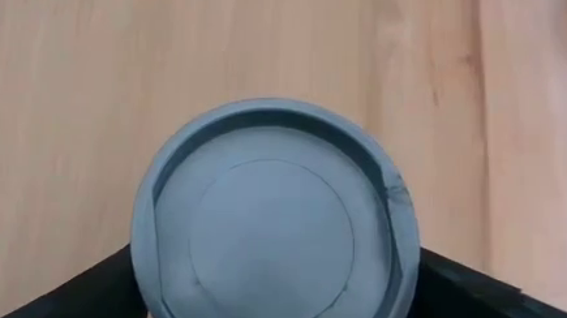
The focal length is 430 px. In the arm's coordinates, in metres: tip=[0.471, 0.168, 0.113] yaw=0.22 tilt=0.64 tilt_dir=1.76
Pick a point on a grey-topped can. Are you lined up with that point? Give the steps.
Grey-topped can: at (274, 244)
Spot straight below the gripper: (275, 257)
Error right in the image: about -0.002 m
Error up in the image: about 0.002 m
Image right, in the arm's axes = (cos(yaw), sin(yaw)) = (cos(0.22), sin(0.22)) = (0.976, 0.218)
Image up, in the arm's axes = (-sin(yaw), cos(yaw)) = (-0.218, 0.976)
Move = error right * image right + error up * image up = -0.002 * (0.976, 0.218) + 0.002 * (-0.218, 0.976) = (-0.002, 0.002) m
Goal = tip + move = (0.471, 0.168) + (-0.002, 0.002) = (0.469, 0.170) m
Distance to move = sqrt((-0.002)^2 + 0.002^2) = 0.003 m
Lined up (within 0.02 m)? 0.003 < 0.02, so yes
